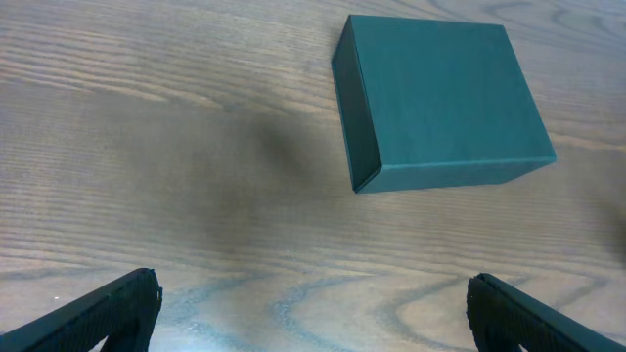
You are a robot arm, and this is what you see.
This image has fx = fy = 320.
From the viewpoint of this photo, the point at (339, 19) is 44.9 cm away.
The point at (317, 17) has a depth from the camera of 44.2 cm.
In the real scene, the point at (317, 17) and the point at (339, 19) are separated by 3.3 cm, point to point.
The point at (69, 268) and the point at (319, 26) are 39.7 cm apart.
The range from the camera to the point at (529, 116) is 34.3 cm.
